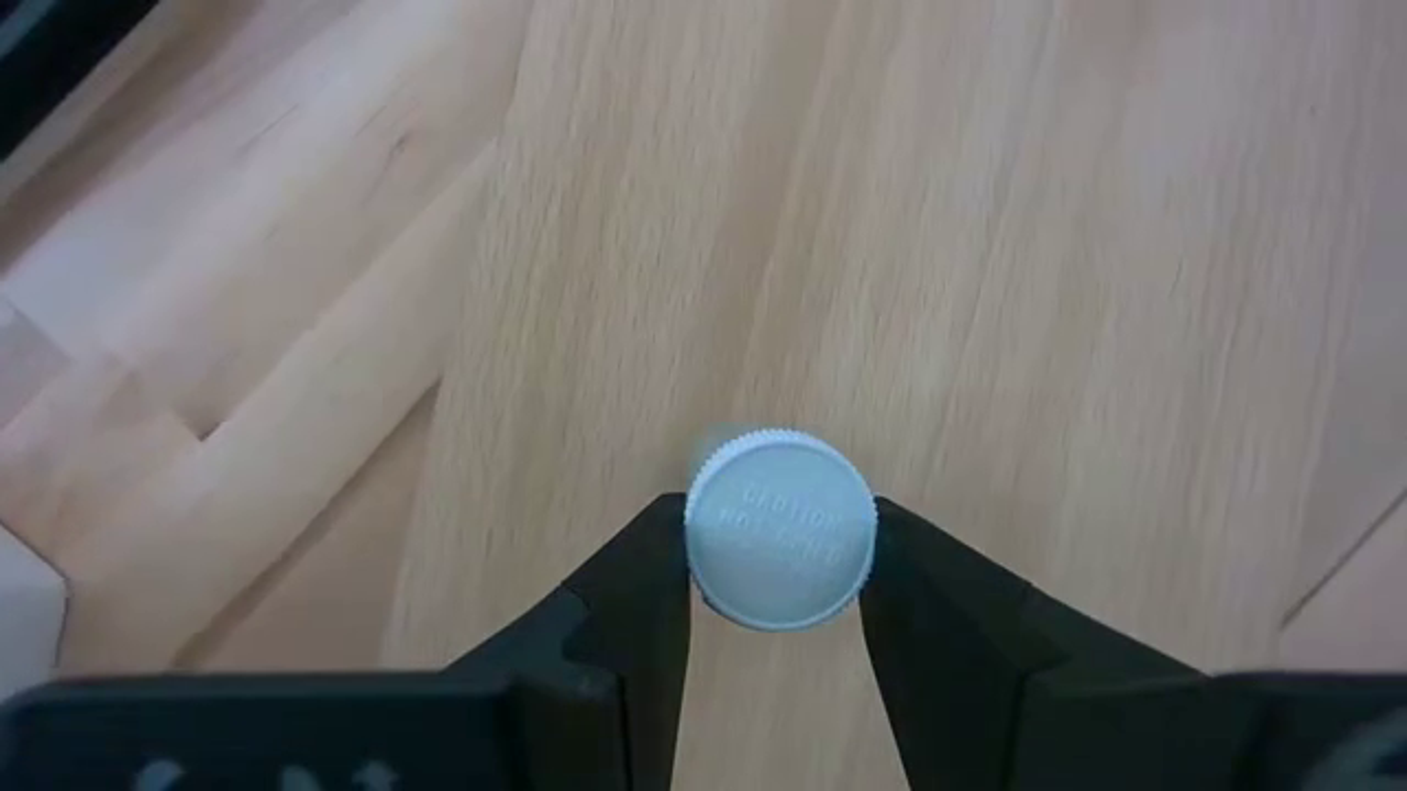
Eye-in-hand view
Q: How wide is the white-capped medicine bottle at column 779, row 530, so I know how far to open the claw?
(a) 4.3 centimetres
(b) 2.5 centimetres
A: b
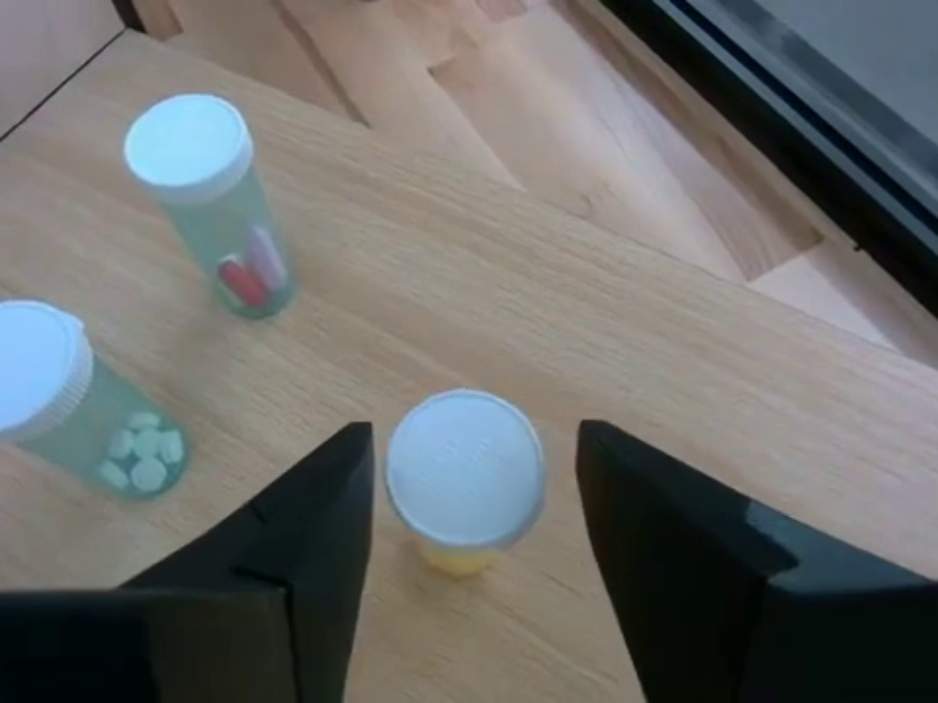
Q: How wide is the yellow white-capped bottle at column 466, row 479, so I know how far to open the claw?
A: 2.6 centimetres
